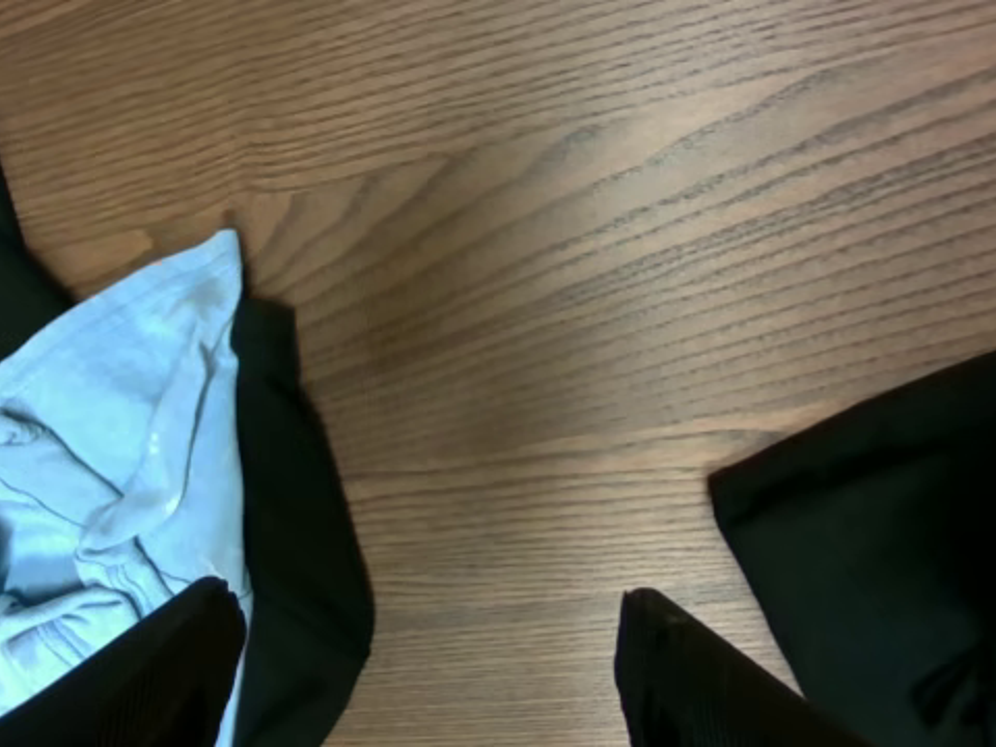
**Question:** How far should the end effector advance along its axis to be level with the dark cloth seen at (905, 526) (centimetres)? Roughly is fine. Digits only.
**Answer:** 14

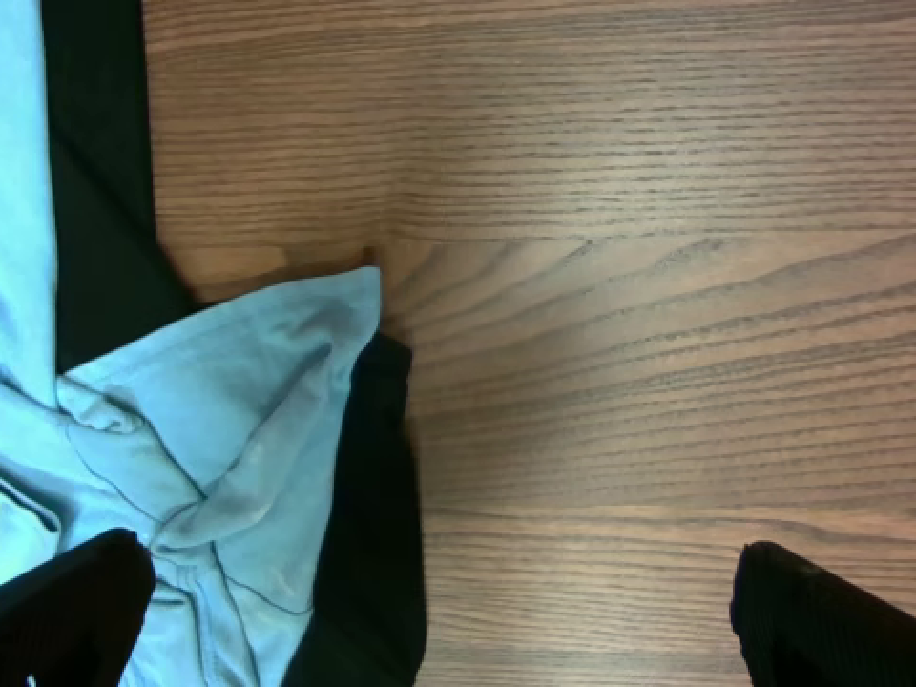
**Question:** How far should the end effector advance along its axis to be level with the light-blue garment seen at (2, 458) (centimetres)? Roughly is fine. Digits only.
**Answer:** 16

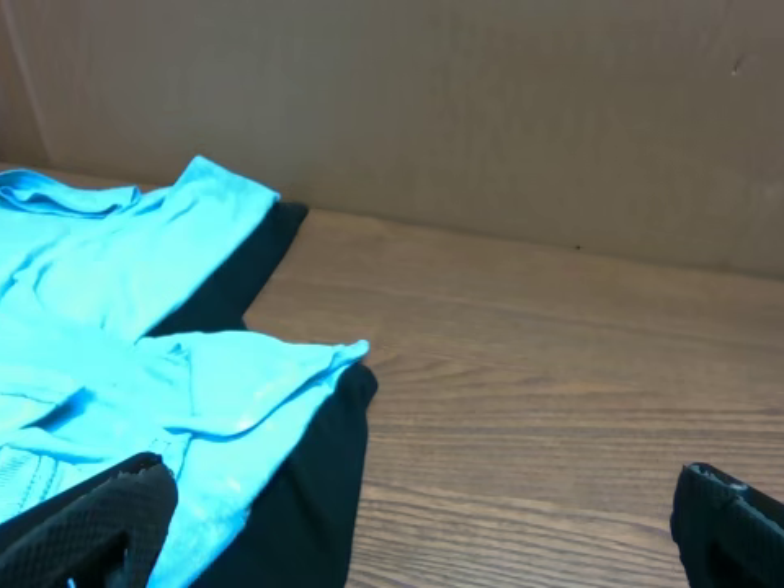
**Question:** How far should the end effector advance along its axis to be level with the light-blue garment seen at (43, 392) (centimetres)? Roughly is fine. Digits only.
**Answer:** 16

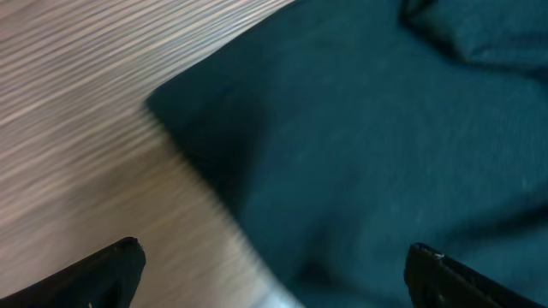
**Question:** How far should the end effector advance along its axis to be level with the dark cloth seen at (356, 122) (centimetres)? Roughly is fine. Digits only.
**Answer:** 8

